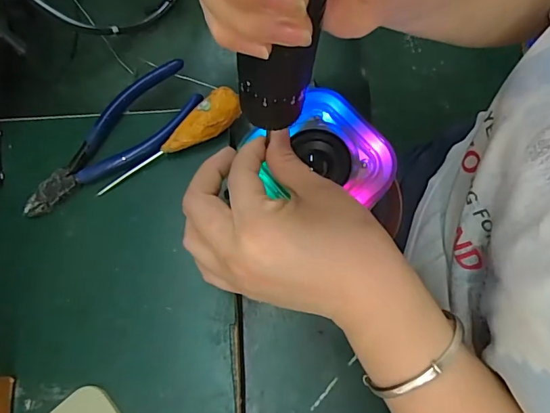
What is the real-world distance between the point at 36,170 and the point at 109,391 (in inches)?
6.73

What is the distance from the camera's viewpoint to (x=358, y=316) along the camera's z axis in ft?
0.781

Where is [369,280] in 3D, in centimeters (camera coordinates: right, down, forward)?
(5.0, 3.9, 23.2)

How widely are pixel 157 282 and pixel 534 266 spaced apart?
0.233m

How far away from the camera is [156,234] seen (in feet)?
1.058

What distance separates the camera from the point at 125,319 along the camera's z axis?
30.6cm

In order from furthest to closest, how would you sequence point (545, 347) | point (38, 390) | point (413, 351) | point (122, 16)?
point (122, 16), point (38, 390), point (413, 351), point (545, 347)

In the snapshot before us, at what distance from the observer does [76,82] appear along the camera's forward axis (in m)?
0.374

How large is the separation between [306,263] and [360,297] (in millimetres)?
37

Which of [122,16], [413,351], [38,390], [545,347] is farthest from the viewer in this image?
[122,16]

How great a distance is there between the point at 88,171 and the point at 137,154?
0.125 feet

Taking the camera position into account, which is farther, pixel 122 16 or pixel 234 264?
pixel 122 16

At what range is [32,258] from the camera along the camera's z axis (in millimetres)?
317

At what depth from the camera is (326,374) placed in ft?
1.040

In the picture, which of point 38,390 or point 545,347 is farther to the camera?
point 38,390

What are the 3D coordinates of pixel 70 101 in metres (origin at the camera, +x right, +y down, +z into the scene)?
(-0.172, -0.088, 0.370)

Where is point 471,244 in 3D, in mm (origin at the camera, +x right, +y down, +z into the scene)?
(137, 26, 307)

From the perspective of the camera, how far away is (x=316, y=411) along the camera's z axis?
0.309 metres

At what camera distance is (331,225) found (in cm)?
22.7

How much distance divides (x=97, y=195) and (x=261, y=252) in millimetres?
168

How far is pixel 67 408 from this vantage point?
0.943 feet

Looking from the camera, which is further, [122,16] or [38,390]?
[122,16]

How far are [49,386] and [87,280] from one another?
7.2 centimetres
